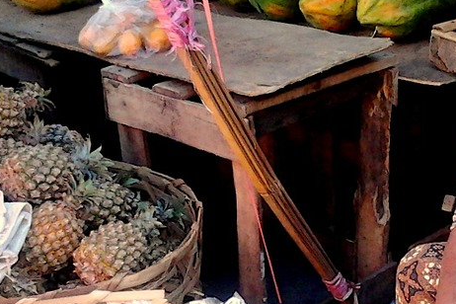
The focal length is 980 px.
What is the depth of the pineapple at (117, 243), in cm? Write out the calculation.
Endpoints: (73, 260), (160, 233)
Actual span ~ 25.9 cm
Span in the image = sqrt((160 - 73)**2 + (260 - 233)**2) = 91 px
Distance = focal length * actual span / span in the image = 980 * 25.9 / 91 = 278.9 cm
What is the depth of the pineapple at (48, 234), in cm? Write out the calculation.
Endpoints: (52, 202), (52, 274)
Actual span ~ 20.6 cm
Span in the image = 274 - 202 = 72 px
Distance = focal length * actual span / span in the image = 980 * 20.6 / 72 = 280.4 cm
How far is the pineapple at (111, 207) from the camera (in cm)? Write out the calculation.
Endpoints: (76, 199), (141, 199)
Actual span ~ 19.6 cm
Span in the image = 141 - 76 = 65 px
Distance = focal length * actual span / span in the image = 980 * 19.6 / 65 = 295.5 cm
